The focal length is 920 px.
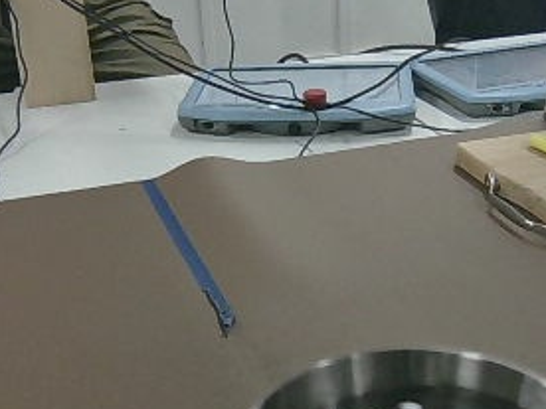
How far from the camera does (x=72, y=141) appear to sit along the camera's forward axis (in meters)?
1.147

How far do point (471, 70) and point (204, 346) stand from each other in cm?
87.2

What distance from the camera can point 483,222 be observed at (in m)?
0.633

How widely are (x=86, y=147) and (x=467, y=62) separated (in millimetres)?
547

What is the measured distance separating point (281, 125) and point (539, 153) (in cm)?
47.8

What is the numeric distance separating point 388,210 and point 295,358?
202 mm

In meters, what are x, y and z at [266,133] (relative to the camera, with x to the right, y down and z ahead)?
(-0.008, -0.087, 1.140)

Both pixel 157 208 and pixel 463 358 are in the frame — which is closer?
pixel 463 358

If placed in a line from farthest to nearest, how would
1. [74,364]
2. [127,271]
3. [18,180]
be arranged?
[18,180] > [127,271] > [74,364]

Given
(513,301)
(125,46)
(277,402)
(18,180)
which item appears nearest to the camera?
(277,402)

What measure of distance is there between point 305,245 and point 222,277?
6.6 cm

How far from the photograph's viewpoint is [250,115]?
113.2 cm

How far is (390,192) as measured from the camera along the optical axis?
27.10 inches

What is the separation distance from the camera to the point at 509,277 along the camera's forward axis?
0.555 meters

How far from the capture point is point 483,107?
1.164 m

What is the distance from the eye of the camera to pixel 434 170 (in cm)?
72.3

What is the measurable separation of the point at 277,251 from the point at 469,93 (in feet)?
2.104

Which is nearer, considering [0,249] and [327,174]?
[0,249]

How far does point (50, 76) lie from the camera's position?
1.279m

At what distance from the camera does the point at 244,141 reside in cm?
111.9

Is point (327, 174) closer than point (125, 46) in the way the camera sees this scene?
Yes

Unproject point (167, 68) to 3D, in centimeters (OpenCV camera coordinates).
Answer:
(-17.4, -22.6, 156.1)

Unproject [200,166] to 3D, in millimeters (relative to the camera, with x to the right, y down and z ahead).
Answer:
(-56, -29, 732)
